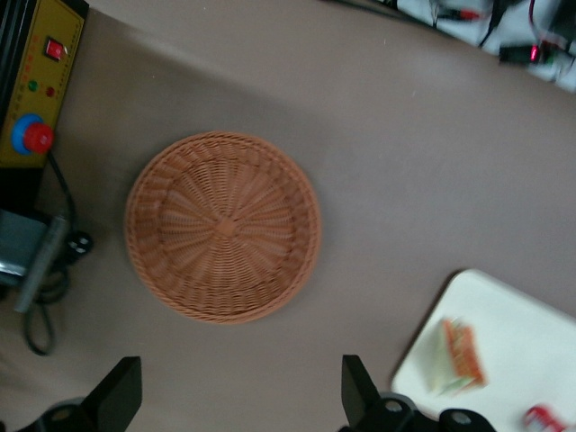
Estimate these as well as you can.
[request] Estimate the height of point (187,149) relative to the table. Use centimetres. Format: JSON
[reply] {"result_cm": 4.1}
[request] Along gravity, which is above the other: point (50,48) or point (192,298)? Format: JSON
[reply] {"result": "point (50,48)"}
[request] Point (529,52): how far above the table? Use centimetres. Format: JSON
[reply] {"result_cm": 2.6}
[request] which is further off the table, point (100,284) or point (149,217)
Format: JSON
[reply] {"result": "point (149,217)"}
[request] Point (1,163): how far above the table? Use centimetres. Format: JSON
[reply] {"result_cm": 10.1}
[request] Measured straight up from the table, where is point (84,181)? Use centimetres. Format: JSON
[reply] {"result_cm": 0.0}
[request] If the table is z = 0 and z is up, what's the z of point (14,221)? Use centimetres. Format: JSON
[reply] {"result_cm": 7.3}
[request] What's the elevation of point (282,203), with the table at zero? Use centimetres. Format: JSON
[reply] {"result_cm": 1.5}
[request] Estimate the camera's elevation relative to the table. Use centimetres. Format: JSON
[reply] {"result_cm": 57.5}
